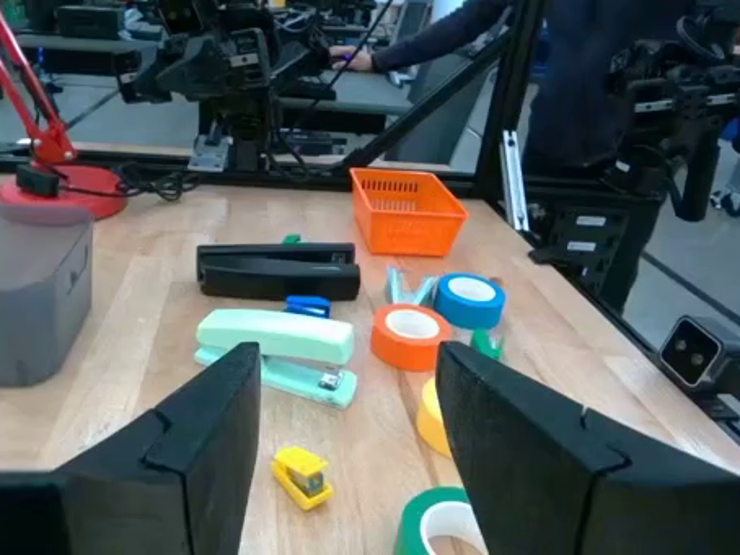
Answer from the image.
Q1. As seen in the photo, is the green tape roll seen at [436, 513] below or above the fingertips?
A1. below

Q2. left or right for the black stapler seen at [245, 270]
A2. left

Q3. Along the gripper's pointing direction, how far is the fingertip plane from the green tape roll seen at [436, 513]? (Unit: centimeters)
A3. 11.8 cm

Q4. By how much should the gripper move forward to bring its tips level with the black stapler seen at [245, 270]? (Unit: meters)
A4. 0.351 m

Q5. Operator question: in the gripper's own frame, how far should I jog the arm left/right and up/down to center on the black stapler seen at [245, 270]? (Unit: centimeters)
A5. left by 5.9 cm, down by 11.1 cm

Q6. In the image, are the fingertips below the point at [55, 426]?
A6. no

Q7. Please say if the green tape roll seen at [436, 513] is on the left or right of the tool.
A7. right

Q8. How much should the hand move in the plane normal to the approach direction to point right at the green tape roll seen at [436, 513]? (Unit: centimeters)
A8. right by 6.2 cm, down by 16.0 cm

